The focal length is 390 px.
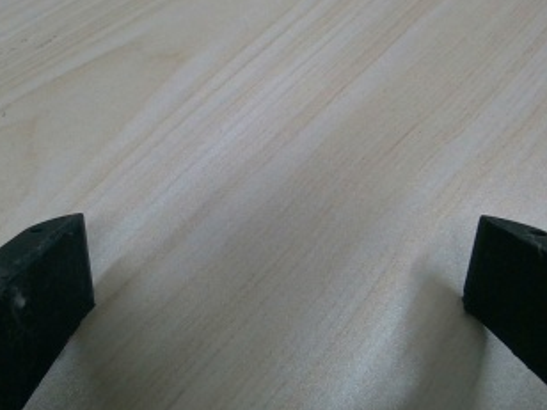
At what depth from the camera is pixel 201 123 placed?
12.3cm

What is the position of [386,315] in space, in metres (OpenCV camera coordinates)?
(0.029, 0.028, 0.102)

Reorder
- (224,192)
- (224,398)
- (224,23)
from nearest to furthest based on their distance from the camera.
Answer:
(224,398) → (224,192) → (224,23)

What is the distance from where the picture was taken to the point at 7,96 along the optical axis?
0.12 meters

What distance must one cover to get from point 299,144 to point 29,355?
0.293ft

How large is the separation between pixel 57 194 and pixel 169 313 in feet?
0.16

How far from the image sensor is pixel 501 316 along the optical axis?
0.08 m

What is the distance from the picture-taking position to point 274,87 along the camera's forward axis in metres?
0.13

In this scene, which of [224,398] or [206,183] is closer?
[224,398]

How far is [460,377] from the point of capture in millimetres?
97

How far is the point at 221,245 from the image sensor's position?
107mm

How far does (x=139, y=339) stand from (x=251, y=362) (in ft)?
0.09

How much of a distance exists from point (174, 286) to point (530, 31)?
156 mm

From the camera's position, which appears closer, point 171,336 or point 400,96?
point 171,336

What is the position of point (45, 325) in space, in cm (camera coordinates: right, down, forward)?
(-4.1, 2.2, 6.6)

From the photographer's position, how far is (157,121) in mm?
122

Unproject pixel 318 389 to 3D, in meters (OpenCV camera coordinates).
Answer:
(0.011, 0.044, 0.093)

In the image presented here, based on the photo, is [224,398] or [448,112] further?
[448,112]

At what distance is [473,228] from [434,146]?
0.03 m

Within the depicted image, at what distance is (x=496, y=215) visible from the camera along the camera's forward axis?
0.382ft

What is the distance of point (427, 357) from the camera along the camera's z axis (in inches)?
3.88

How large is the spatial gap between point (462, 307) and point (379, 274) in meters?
0.02

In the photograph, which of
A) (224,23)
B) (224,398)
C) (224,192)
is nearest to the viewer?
(224,398)
